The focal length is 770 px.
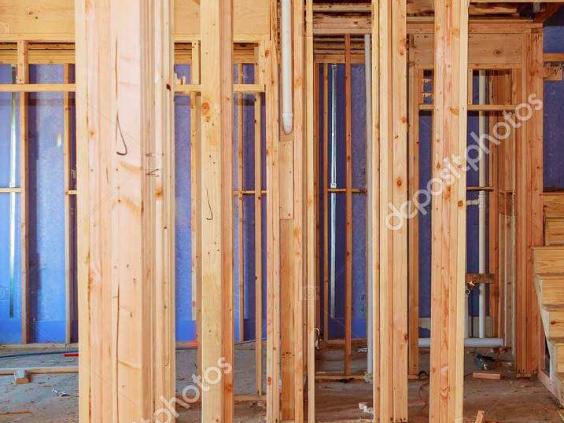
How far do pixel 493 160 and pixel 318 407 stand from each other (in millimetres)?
3388

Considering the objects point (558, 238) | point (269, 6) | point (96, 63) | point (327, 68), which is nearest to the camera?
point (96, 63)

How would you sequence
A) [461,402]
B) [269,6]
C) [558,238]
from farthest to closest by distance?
[558,238] > [269,6] > [461,402]

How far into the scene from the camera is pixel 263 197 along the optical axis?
8691 millimetres

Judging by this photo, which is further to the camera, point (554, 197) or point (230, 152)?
point (554, 197)

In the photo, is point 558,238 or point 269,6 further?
point 558,238

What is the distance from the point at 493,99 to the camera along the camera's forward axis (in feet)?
26.3

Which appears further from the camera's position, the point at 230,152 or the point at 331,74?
the point at 331,74

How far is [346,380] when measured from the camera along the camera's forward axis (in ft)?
22.8

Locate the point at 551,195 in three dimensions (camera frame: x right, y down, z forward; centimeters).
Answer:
(248, -16, 682)

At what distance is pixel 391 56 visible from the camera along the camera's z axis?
526cm

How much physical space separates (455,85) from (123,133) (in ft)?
6.78

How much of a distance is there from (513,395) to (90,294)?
4.42m

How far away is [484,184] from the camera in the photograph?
27.1ft

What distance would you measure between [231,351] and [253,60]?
5335 millimetres

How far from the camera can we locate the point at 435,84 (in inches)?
158

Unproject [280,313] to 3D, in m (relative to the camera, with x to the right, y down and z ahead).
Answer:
(0.00, 0.78, 5.89)

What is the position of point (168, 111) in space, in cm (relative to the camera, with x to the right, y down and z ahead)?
(-42, -38, 305)

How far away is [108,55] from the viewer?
267cm

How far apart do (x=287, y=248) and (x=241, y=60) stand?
11.5ft

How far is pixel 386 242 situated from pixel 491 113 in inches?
179

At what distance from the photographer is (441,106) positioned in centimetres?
406

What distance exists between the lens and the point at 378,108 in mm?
4278
